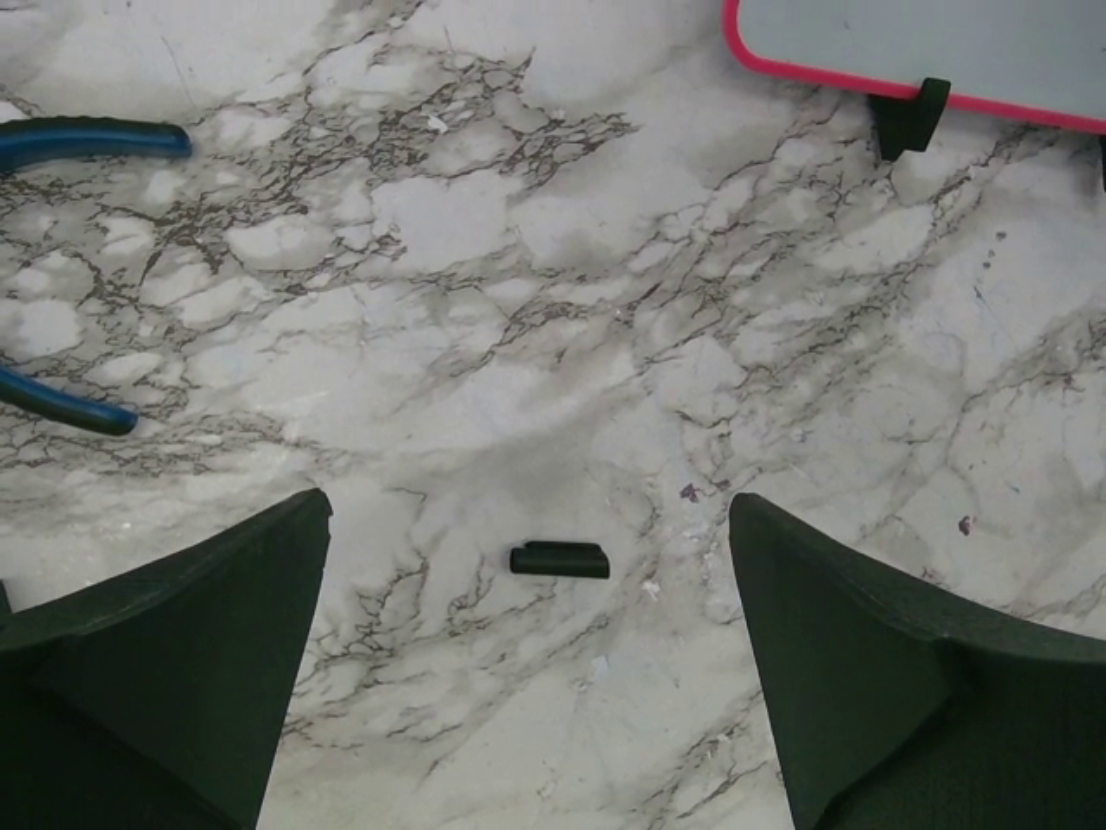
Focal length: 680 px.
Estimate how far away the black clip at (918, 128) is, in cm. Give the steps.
Actual size: about 2.5 cm
Endpoints: (909, 98), (924, 149)
Size in pixels = sqrt((924 - 909)^2 + (149 - 98)^2) = 53 px
Depth = focal length * actual size / size in pixels = 680 * 2.5 / 53 = 32.1 cm
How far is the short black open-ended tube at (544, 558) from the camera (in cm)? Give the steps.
Actual size: about 4.2 cm
Endpoints: (510, 556), (608, 562)
Size in pixels = sqrt((608 - 510)^2 + (562 - 556)^2) = 98 px
Depth = focal length * actual size / size in pixels = 680 * 4.2 / 98 = 29.1 cm
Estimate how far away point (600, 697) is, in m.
0.293
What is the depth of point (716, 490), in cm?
31.1
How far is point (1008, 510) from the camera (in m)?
0.350
